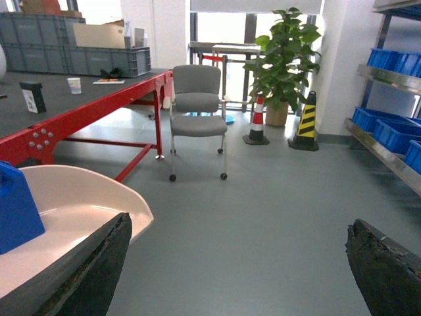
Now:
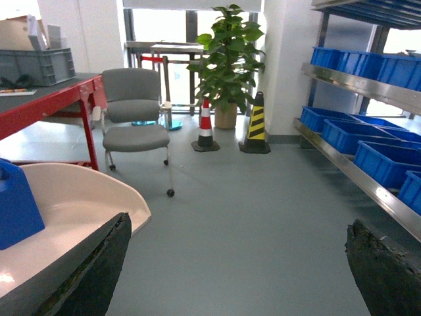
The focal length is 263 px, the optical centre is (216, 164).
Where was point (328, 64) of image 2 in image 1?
[385, 65]
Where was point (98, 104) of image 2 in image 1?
[167, 95]
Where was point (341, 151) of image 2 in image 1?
[391, 150]
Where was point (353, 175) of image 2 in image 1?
[402, 173]
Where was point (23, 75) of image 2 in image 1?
[115, 68]
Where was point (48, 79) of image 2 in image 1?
[132, 72]
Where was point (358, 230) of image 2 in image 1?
on the gripper
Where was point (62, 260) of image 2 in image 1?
on the gripper
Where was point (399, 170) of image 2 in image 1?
out of view
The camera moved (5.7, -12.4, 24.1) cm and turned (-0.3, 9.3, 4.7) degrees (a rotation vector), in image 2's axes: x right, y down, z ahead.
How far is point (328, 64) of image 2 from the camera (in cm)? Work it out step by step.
Same point in image 1: (385, 65)
Lens distortion: small
With the camera's turn undone = (385, 65) rotated by (0.3, -9.3, -4.7) degrees = (323, 61)
Parallax in x = 323 - 328 = -5 px, too small to triangulate
Depth ≈ 222.2 cm
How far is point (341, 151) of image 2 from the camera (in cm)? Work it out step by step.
Same point in image 1: (391, 150)
Lens distortion: small
With the camera's turn undone = (391, 150) rotated by (0.3, -9.3, -4.7) degrees = (333, 138)
Parallax in y = 138 - 151 = -13 px
Pixels from centre = 138 - 164 = -26 px
Depth = (focal length × move down - pixels from centre × move ahead) / parallax = (263 × (-12.4) - (-26) × 24.1) / (-13) = (-3261.2 - (-626.6)) / (-13) = -2634.6 / (-13) = 202.7 cm
